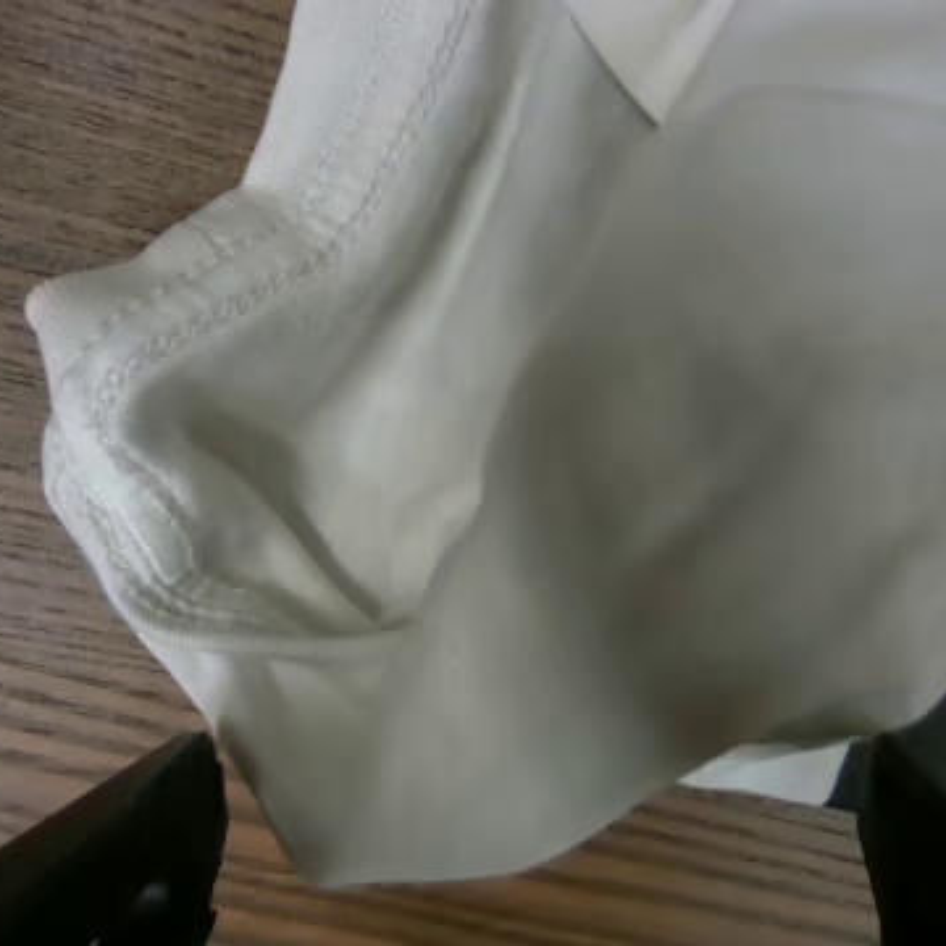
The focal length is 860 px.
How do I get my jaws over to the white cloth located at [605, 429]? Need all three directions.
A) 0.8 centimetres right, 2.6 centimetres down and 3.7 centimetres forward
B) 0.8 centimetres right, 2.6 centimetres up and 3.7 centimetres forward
B
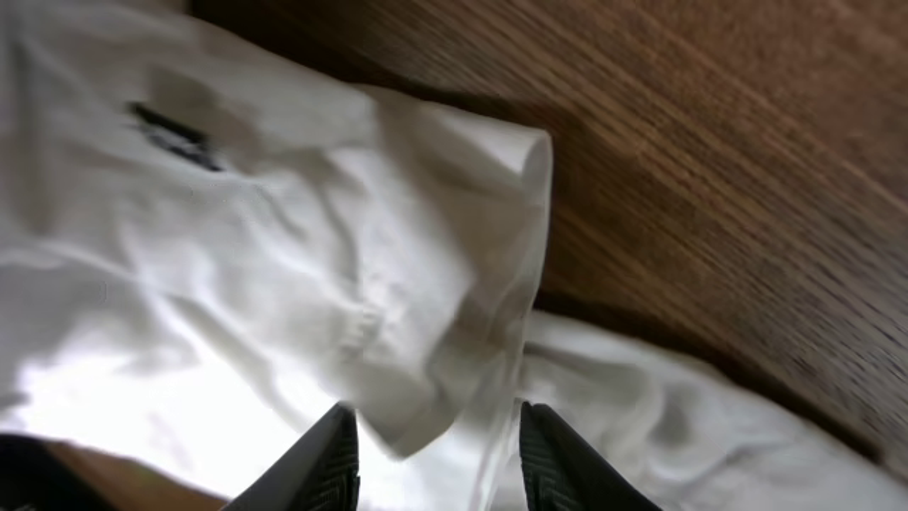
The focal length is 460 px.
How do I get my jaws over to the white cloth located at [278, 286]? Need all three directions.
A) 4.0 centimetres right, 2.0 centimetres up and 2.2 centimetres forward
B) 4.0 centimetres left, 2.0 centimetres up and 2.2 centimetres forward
B
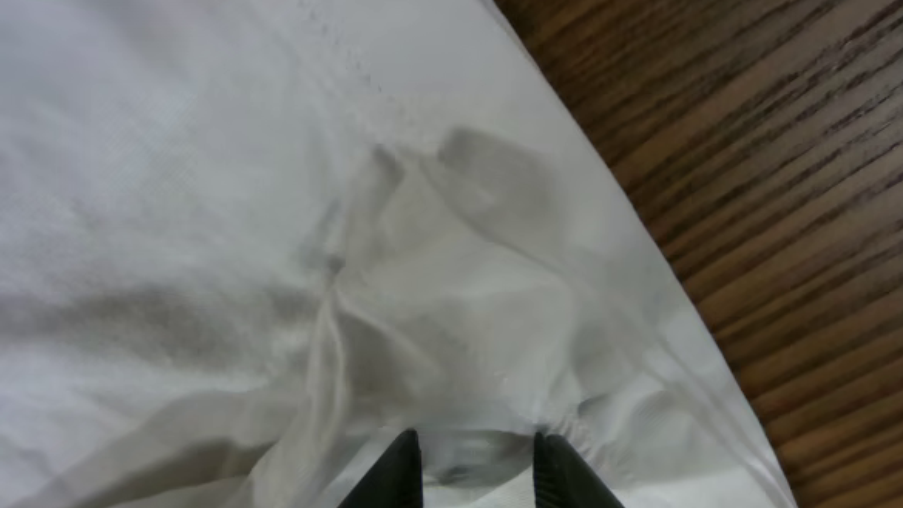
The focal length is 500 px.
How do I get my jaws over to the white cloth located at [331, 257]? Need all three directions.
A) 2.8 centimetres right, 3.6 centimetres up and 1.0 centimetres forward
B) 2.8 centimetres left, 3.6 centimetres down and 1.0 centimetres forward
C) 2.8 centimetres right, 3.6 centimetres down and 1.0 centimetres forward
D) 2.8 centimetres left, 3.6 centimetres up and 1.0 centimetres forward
D
